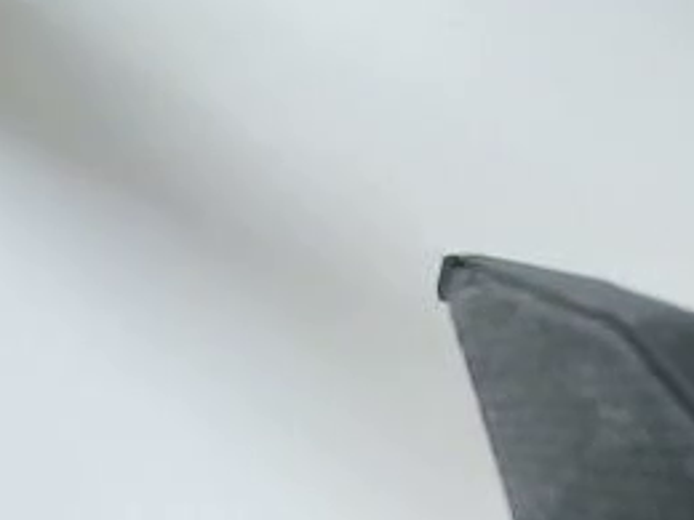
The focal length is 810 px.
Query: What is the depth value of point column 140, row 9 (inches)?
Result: The depth is 8.1 inches.
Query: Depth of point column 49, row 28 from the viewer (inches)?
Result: I'd estimate 7.3 inches.
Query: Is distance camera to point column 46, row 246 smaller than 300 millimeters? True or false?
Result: True
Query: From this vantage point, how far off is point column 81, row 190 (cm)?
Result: It's roughly 17.0 centimeters from the lens.
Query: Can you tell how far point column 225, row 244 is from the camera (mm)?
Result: 186 millimeters or so.
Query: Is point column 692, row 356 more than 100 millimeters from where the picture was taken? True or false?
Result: False
